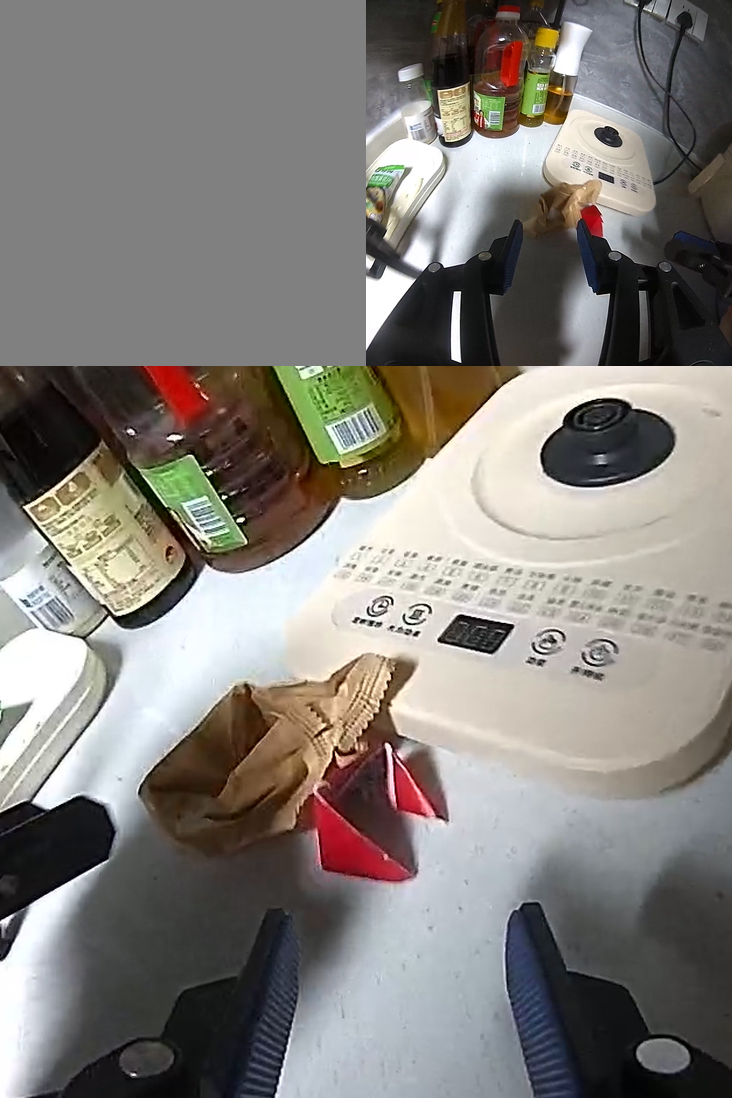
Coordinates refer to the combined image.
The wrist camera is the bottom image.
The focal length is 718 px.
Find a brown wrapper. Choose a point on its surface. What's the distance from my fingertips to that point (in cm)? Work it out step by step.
Where the fingertips would meet: pixel (402, 935), depth ≈ 12.9 cm
Brown wrapper: pixel (271, 768), depth ≈ 23.4 cm
Forward = object depth − fingertip depth = 23.4 − 12.9 = 10.5 cm
Right of the fingertips ≈ -4.3 cm
Down from the fingertips ≈ -2.7 cm
Straight-line distance = √(forward² + right² + down²) = √(10.5² + (-4.3)² + (-2.7)²) = 11.7 cm
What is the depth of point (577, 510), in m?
0.251
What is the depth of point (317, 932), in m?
0.220
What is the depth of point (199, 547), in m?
0.376
